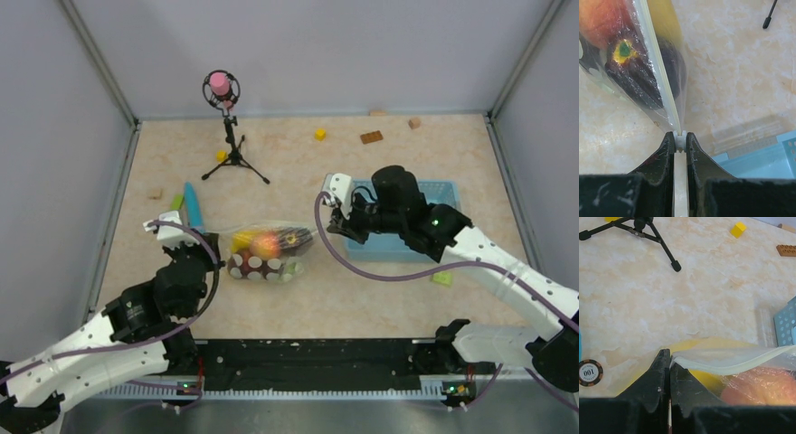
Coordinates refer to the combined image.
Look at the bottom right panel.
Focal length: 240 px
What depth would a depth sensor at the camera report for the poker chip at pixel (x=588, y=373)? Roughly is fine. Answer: 332 millimetres
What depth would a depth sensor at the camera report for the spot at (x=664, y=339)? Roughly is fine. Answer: 406 millimetres
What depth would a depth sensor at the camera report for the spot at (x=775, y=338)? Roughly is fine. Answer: 508 millimetres
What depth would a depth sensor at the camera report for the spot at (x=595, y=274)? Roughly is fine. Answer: 410 millimetres
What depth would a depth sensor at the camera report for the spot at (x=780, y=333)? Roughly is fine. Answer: 498 millimetres
